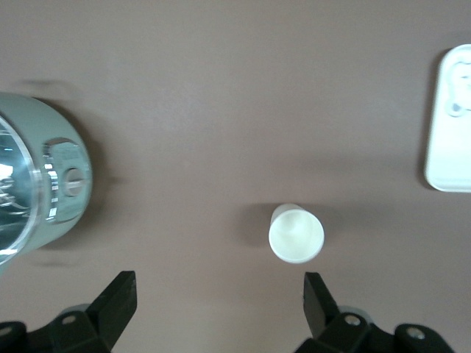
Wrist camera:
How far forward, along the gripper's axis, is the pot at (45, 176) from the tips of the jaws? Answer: The pot at (45, 176) is 199 mm ahead.
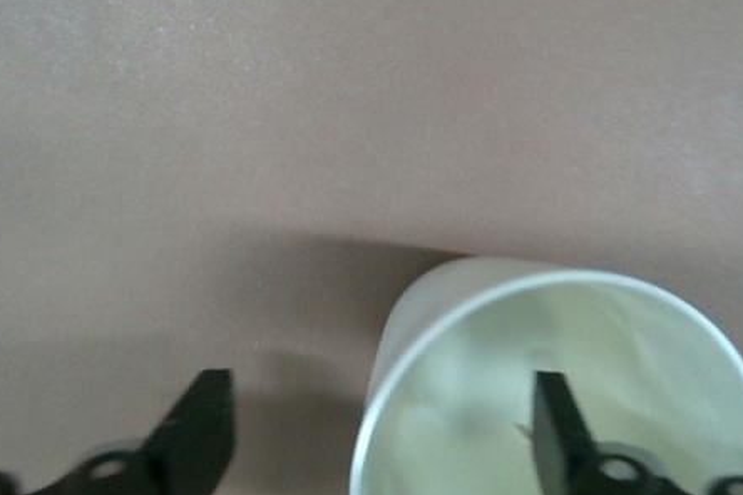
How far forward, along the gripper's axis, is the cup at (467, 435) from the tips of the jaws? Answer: The cup at (467, 435) is 24 mm ahead.
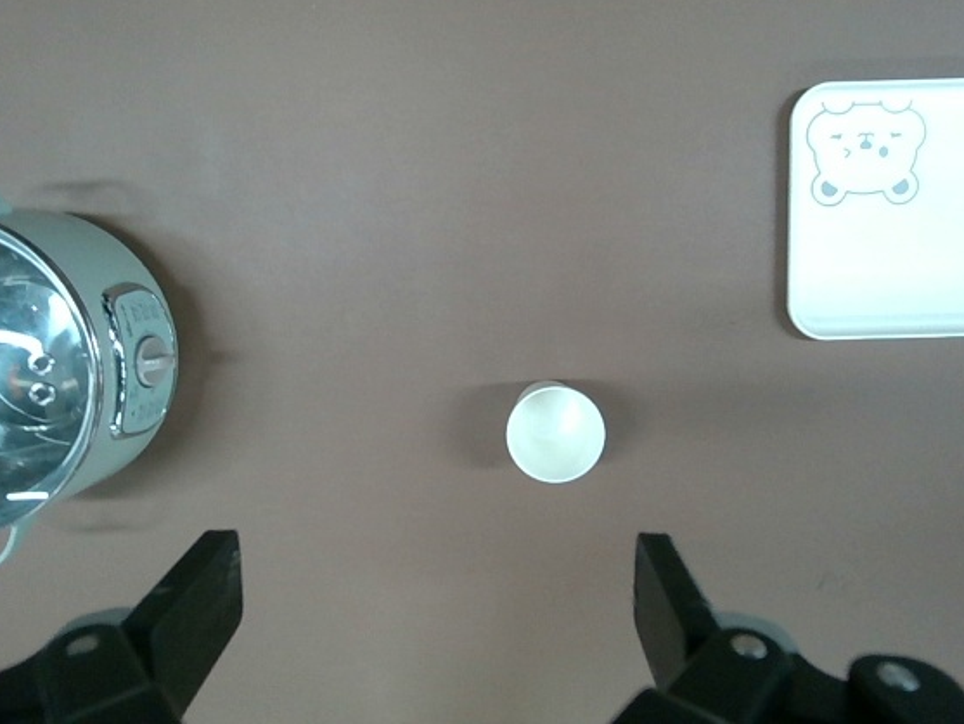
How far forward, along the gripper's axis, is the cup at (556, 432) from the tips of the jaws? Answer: The cup at (556, 432) is 392 mm ahead.
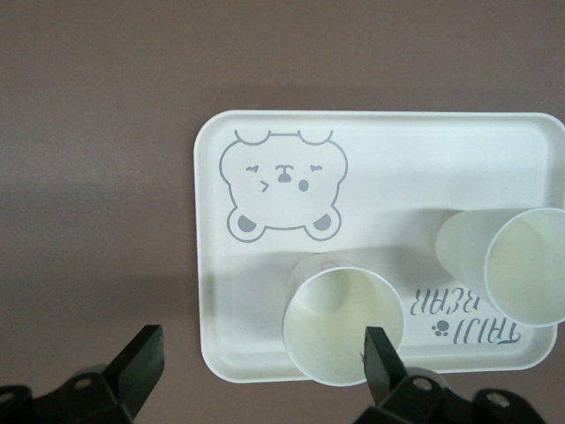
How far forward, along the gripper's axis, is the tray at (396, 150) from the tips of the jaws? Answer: The tray at (396, 150) is 126 mm ahead.
